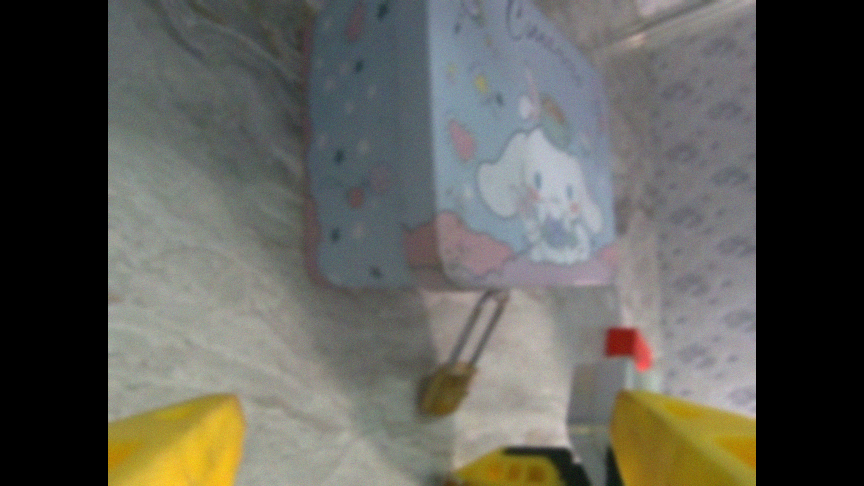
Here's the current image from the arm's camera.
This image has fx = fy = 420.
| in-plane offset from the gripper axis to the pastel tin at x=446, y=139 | Right by 1 centimeter; up by 5 centimeters |
